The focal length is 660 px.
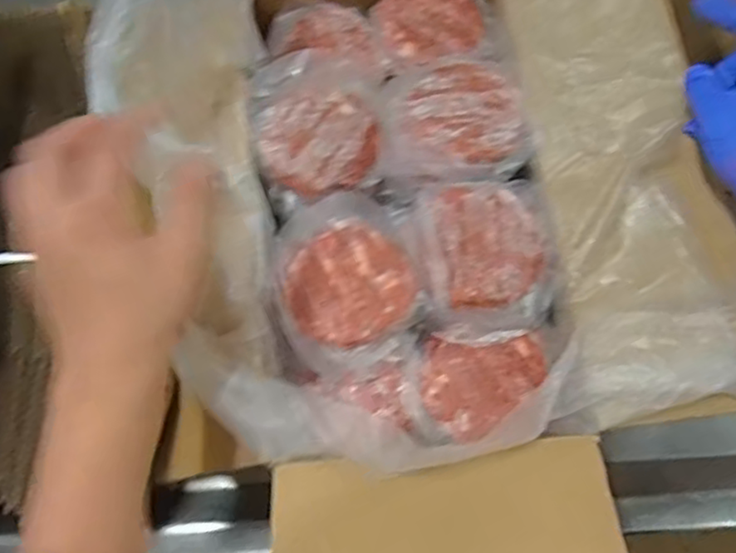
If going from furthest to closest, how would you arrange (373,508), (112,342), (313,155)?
(313,155), (373,508), (112,342)

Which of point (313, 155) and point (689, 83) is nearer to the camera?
point (689, 83)

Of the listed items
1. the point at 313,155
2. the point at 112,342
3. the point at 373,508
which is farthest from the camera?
the point at 313,155

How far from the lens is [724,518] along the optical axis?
18.61 inches

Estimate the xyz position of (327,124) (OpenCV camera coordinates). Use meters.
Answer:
(-0.030, -0.115, 0.501)

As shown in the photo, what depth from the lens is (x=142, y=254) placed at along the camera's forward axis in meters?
0.314

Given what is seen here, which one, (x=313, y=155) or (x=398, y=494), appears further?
(x=313, y=155)

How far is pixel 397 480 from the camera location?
0.400m

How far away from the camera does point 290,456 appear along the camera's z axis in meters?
0.423

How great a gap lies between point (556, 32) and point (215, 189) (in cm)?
28.0

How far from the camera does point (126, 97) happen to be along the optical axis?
1.447ft

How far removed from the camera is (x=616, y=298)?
16.66 inches

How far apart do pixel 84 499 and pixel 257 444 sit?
14.4 cm

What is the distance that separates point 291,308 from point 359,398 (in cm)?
8.1

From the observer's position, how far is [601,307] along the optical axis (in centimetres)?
42.8

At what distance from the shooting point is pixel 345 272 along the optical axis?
0.468 m

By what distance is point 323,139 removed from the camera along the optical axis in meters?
0.499

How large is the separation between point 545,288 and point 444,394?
0.341 feet

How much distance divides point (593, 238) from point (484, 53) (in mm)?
205

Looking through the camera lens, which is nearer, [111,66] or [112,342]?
[112,342]

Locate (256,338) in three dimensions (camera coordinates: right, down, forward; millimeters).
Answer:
(-76, 43, 453)

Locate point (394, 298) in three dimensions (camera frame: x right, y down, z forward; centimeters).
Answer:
(1.9, 1.5, 46.0)

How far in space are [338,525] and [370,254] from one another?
18.4 centimetres
